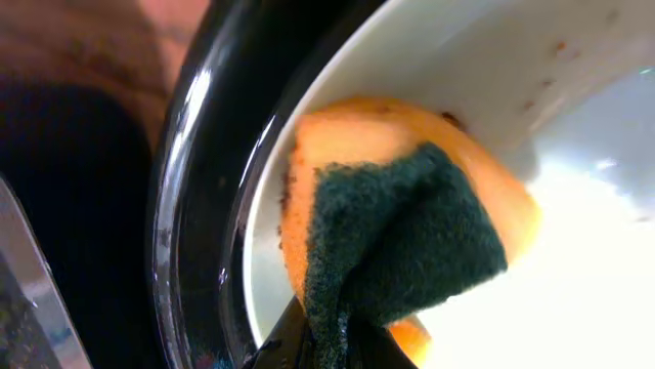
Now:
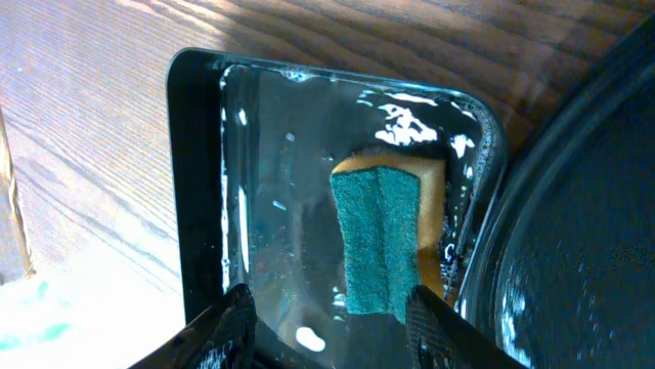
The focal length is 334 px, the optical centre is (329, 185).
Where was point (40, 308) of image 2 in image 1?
out of view
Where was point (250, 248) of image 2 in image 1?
out of view
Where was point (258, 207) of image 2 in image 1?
out of view
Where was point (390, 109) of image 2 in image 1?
out of view
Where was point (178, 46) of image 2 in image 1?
out of view
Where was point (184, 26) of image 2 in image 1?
out of view
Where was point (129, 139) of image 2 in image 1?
out of view
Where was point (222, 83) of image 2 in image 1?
out of view
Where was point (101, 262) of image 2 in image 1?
out of view
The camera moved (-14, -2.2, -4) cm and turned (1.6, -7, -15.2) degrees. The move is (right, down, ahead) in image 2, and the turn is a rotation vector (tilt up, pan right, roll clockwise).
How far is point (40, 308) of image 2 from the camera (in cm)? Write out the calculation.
Same point in image 1: out of view, so can't triangulate
Depth ≈ 57.6 cm
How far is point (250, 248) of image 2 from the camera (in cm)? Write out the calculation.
Same point in image 1: out of view, so can't triangulate
Depth ≈ 26.3 cm
